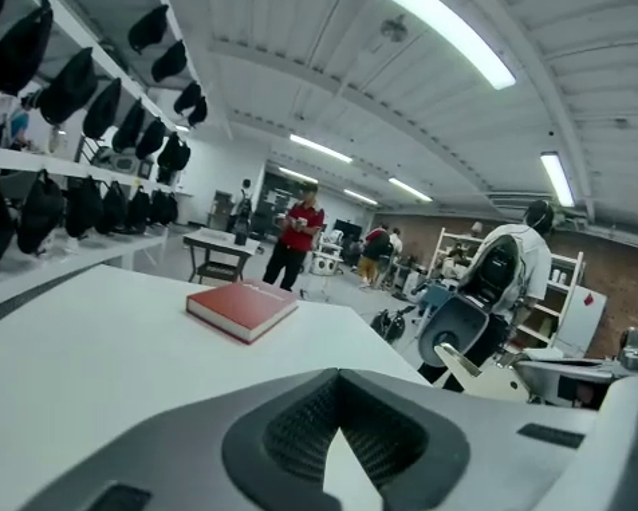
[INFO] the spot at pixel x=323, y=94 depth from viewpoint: 2.515 m
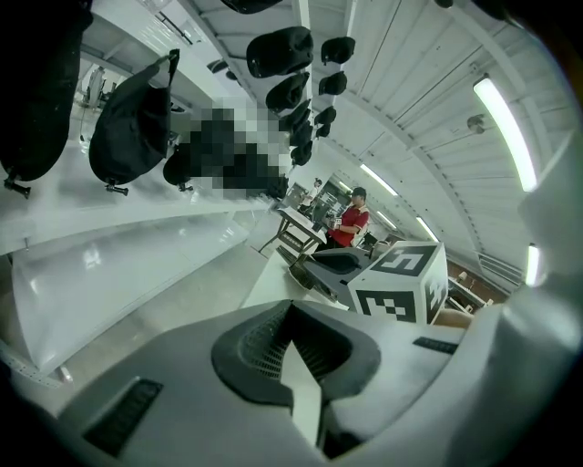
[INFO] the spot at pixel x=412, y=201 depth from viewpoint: 3.239 m
